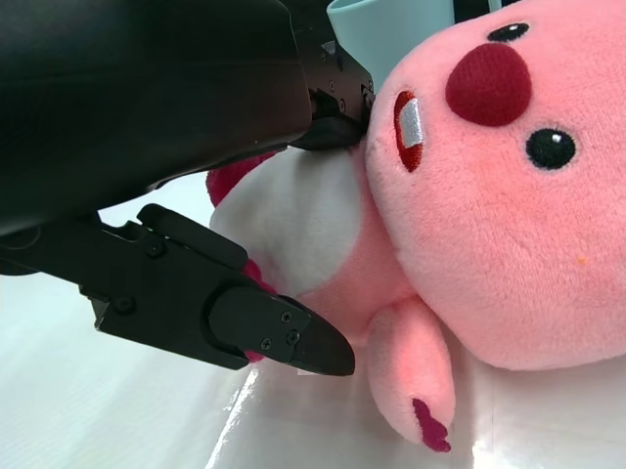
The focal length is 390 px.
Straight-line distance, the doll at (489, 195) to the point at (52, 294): 0.35 m.
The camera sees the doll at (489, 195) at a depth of 0.09 m.
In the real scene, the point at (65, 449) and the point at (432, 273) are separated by 0.20 m, point to point.
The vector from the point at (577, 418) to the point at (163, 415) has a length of 0.17 m.
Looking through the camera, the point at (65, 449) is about 0.19 m away.
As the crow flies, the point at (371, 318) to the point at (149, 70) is 0.10 m.
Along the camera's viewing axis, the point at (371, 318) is 0.14 m out.
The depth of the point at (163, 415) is 0.18 m.
